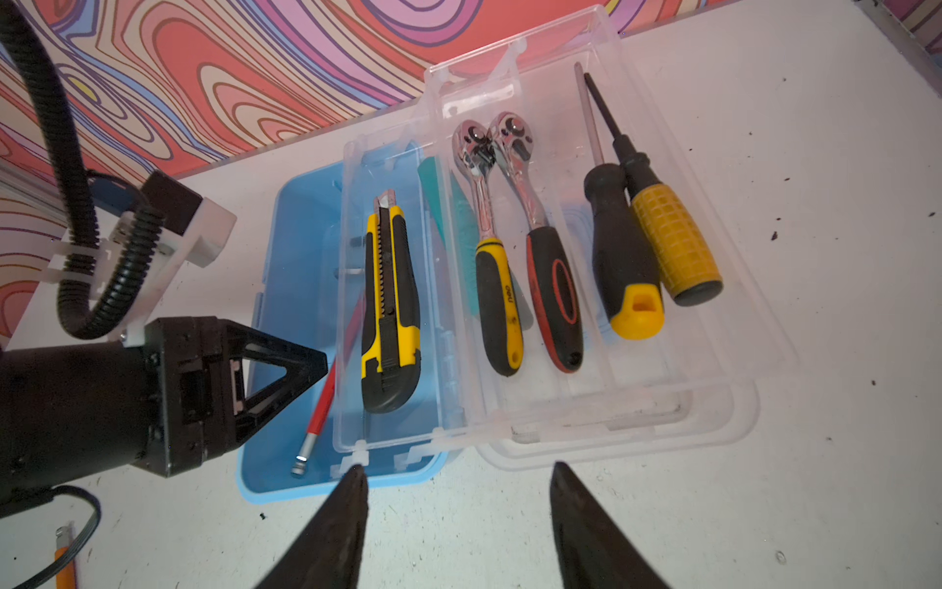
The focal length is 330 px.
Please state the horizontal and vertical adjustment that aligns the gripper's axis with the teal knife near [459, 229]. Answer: Correction is 0.6 cm to the right and 3.2 cm up.
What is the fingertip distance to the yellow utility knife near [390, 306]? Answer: About 14.0 cm from the yellow utility knife near [390, 306].
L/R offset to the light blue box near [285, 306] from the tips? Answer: For the light blue box near [285, 306]: 14.9 cm to the left.
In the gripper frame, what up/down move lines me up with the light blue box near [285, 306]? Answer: In gripper coordinates, the vertical correction needed to align with the light blue box near [285, 306] is 5.8 cm down.
